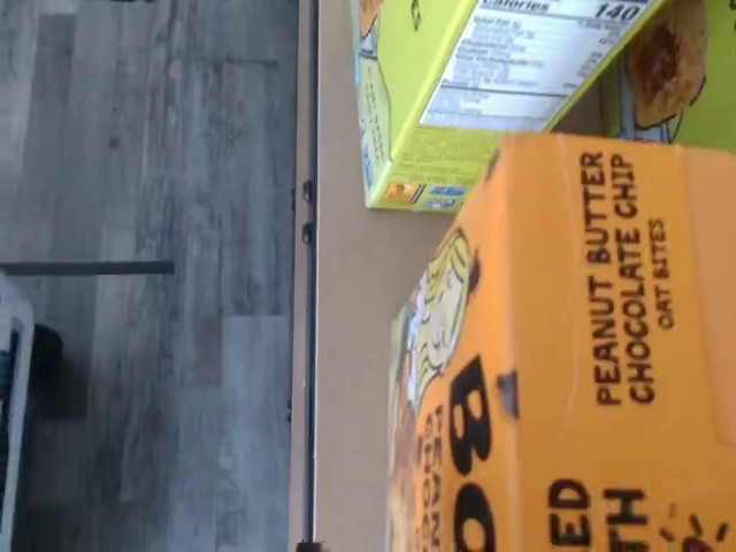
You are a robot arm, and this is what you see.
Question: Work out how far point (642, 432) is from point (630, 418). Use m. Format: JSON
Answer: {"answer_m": 0.003}

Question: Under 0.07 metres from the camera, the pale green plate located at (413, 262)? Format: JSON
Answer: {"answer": null}

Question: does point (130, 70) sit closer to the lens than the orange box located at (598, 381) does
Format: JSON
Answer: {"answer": false}

